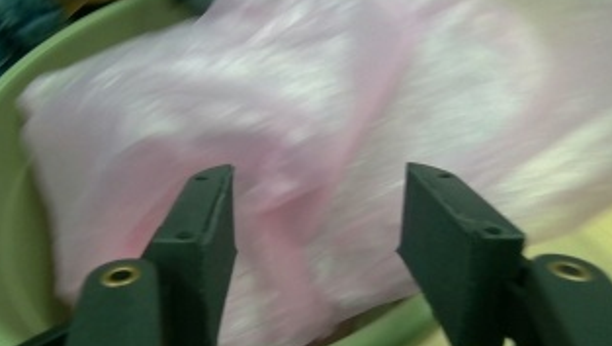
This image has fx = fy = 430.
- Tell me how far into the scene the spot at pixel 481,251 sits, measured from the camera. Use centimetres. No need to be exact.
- 7 cm
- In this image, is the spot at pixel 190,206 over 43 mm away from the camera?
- yep
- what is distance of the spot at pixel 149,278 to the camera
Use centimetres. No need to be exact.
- 7 cm
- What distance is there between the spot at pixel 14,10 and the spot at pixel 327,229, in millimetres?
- 281 mm
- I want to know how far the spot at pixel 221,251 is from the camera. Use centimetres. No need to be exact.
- 9 cm
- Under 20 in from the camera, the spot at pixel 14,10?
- yep
